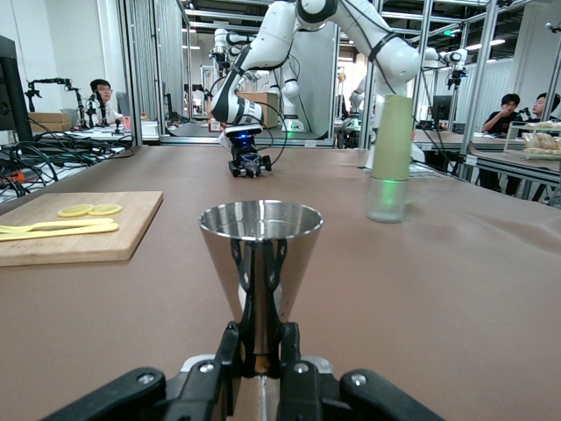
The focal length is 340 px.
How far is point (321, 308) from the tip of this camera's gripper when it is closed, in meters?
0.212

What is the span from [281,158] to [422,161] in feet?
1.842

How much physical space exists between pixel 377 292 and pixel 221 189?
56.6cm

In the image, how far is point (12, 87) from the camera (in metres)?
1.133

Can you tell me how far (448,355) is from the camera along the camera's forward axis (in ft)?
0.982

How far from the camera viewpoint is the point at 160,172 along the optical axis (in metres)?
1.050

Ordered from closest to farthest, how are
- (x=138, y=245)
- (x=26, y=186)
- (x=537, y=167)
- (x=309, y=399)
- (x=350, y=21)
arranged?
1. (x=309, y=399)
2. (x=138, y=245)
3. (x=26, y=186)
4. (x=350, y=21)
5. (x=537, y=167)

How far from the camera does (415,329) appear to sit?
33.6 centimetres

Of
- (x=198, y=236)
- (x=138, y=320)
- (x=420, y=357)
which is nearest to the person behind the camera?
(x=420, y=357)

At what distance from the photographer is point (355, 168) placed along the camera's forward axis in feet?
4.091

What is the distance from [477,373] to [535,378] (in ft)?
0.149

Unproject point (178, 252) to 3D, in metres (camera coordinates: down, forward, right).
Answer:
(0.055, 0.492, -0.153)

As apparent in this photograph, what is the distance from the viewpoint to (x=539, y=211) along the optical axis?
0.761m

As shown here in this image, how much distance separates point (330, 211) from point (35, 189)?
28.16 inches

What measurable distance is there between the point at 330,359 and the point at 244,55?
995 millimetres

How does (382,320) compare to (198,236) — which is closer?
(382,320)

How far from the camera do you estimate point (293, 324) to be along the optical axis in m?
0.159

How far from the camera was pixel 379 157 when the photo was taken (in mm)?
636

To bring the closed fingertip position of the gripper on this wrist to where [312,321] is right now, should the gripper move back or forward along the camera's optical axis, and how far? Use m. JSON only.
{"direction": "forward", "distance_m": 0.178}

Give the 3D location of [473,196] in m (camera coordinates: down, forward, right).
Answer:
(-0.044, 0.876, 0.493)

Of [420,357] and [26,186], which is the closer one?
[420,357]

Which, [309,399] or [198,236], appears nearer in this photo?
[309,399]

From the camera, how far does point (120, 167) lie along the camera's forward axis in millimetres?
1129

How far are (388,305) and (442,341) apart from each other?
0.069 m

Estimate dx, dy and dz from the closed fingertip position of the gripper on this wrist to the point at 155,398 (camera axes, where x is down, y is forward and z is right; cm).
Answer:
(-0.4, -5.8, -3.0)

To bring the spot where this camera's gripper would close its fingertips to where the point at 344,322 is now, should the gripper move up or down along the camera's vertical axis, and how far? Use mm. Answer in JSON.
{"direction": "down", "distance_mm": 47}

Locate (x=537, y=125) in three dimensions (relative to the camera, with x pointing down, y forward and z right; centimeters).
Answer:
(-44.7, 170.8, 128.9)
